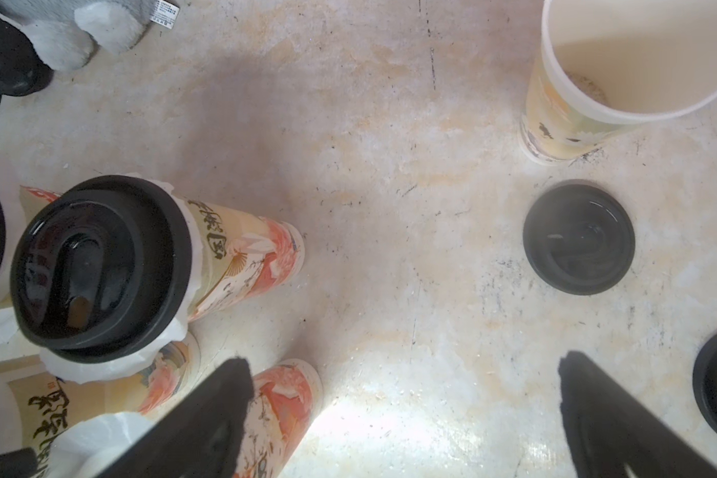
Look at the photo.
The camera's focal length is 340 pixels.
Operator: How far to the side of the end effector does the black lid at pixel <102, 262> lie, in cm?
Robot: left by 14.7 cm
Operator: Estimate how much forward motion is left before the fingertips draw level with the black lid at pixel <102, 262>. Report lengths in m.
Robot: 0.071 m
